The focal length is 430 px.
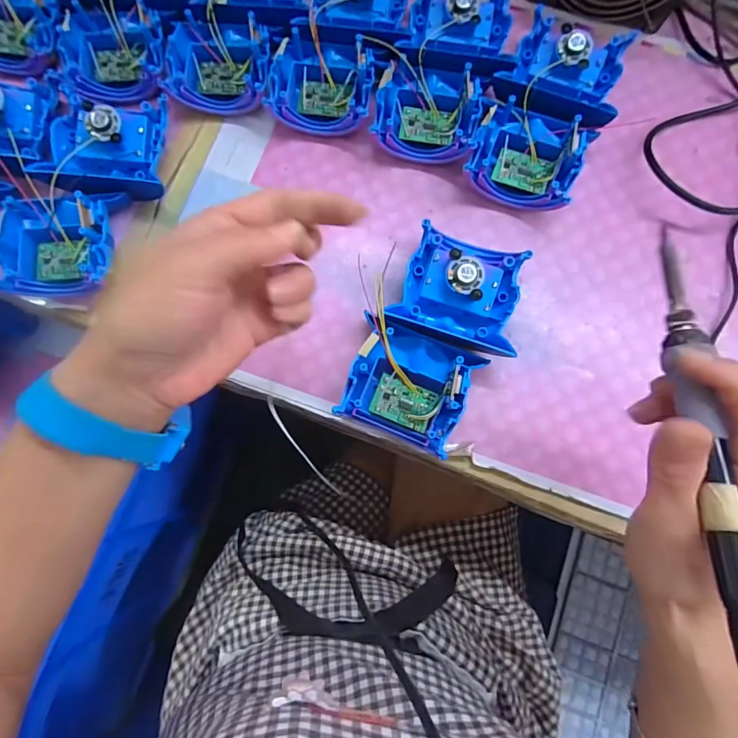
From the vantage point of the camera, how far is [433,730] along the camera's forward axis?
218 mm

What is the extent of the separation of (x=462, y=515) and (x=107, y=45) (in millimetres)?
546

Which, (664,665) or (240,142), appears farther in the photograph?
(240,142)

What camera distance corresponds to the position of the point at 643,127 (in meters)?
0.361

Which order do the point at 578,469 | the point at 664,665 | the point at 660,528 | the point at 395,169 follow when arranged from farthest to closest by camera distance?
the point at 395,169, the point at 578,469, the point at 664,665, the point at 660,528

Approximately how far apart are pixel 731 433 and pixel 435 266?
196 mm

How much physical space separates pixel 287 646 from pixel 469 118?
1.417ft

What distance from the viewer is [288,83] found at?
34.3 cm

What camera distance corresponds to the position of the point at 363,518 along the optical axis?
0.504 m

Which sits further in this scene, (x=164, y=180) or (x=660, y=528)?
(x=164, y=180)

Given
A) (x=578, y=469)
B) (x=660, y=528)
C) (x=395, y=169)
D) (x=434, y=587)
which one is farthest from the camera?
(x=434, y=587)

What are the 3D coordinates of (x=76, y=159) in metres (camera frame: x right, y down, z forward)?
(-0.226, -0.163, 0.324)

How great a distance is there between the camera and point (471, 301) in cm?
31.3

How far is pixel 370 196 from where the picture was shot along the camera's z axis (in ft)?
1.167

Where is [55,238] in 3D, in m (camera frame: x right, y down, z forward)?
(-0.239, -0.100, 0.320)

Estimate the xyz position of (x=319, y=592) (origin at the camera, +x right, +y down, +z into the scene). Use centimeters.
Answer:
(-4.7, 20.8, 40.5)

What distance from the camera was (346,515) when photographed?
1.643 feet

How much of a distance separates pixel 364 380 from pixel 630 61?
374 millimetres

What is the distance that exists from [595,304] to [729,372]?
16.4cm

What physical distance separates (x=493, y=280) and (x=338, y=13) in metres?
0.263

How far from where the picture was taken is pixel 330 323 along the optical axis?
33.7 cm

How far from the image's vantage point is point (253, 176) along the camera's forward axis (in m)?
0.358

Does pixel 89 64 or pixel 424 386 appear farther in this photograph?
pixel 89 64
